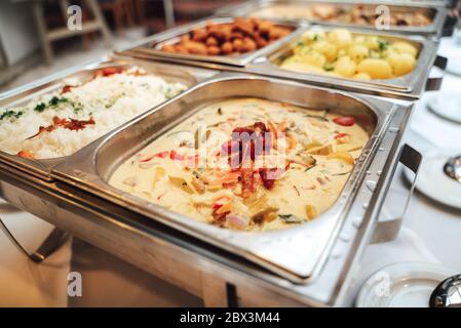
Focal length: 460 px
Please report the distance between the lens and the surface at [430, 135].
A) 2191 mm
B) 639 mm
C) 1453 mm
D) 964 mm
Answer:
B
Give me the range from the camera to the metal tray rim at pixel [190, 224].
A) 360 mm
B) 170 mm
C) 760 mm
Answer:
A
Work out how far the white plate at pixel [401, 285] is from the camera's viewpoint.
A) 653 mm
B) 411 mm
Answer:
B
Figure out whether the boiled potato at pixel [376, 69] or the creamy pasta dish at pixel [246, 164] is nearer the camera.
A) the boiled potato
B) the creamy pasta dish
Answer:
B
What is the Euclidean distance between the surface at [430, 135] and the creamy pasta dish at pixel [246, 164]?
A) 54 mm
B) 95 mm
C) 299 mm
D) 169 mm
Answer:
C
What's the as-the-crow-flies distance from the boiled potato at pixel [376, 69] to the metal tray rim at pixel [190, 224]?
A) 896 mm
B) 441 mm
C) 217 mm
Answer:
B
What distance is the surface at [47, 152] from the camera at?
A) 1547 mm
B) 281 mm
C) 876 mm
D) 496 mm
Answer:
D
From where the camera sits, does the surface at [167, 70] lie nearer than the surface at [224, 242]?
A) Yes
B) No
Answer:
B
